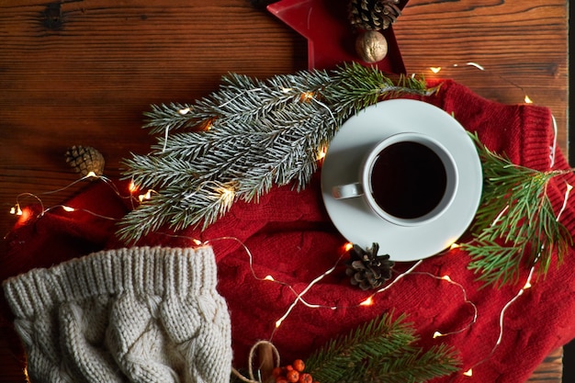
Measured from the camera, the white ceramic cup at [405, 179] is 75.3 cm away.
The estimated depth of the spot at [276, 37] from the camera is 79.5 cm.
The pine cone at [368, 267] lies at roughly 75.4 cm from the camera.
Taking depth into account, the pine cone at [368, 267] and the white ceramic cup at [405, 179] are 8.7 cm apart.
